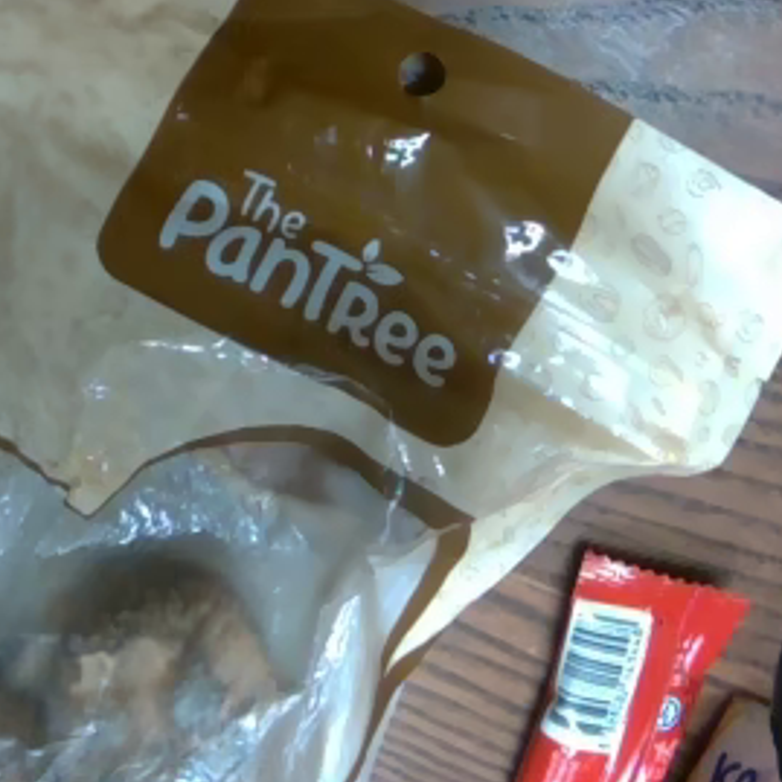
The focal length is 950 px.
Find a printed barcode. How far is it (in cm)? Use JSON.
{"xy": [606, 638], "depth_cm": 18.9}
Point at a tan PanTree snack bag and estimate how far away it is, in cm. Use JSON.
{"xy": [329, 300], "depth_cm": 15.4}
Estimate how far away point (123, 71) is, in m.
0.16
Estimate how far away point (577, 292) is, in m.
0.16
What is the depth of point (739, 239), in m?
0.16
